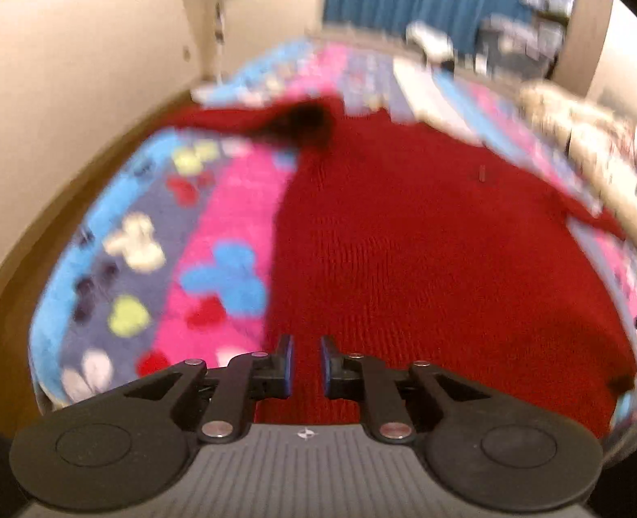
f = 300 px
### Find the depth of the red sweater located at (419, 248).
Options: 28.8 centimetres | 6.8 centimetres | 59.5 centimetres | 14.0 centimetres
28.8 centimetres

### I'm wondering how far the point at (142, 490) is from the red sweater located at (419, 248).
Options: 9.3 centimetres | 29.0 centimetres | 16.4 centimetres
29.0 centimetres

### Which is closer to the camera if you compare the point at (438, 265) and the point at (492, 330)?
Options: the point at (492, 330) | the point at (438, 265)
the point at (492, 330)

### Is it the point at (275, 260) or the point at (246, 45) that's farther from the camera?
Options: the point at (246, 45) | the point at (275, 260)
the point at (246, 45)

### Is the point at (286, 107) nearer the camera than the point at (175, 48), or is it the reverse?
Options: the point at (175, 48) | the point at (286, 107)
the point at (286, 107)

### how far is the point at (175, 48) from the point at (275, 260) in real life
Options: 191.9 centimetres | 712.1 centimetres | 369.7 centimetres
191.9 centimetres

### Report the depth value at the point at (142, 490).
Options: 3.4 centimetres | 12.4 centimetres | 6.5 centimetres
3.4 centimetres

